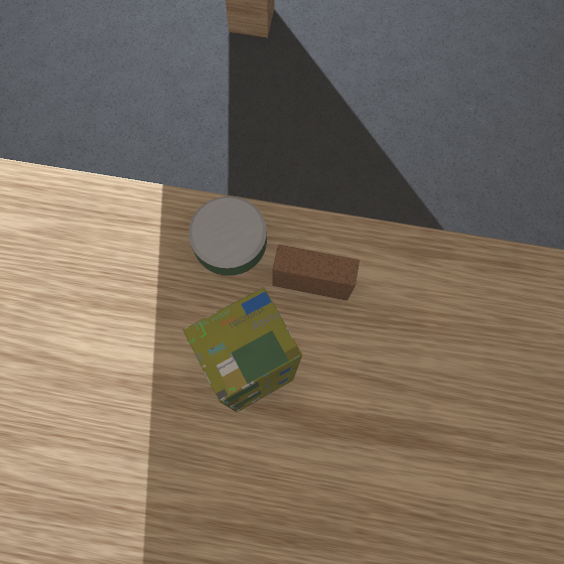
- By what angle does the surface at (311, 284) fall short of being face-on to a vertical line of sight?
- 90 degrees.
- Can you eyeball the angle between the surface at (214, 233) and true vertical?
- 90 degrees.
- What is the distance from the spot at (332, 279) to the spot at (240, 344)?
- 16.8 cm.
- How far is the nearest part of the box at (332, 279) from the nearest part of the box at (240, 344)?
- 5.4 cm.
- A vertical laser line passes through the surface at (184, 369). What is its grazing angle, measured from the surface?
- 90 degrees.
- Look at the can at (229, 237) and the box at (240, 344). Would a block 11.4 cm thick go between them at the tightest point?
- No.
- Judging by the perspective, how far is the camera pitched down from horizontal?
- 72 degrees.
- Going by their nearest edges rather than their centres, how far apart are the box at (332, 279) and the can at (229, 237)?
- 1.8 cm.
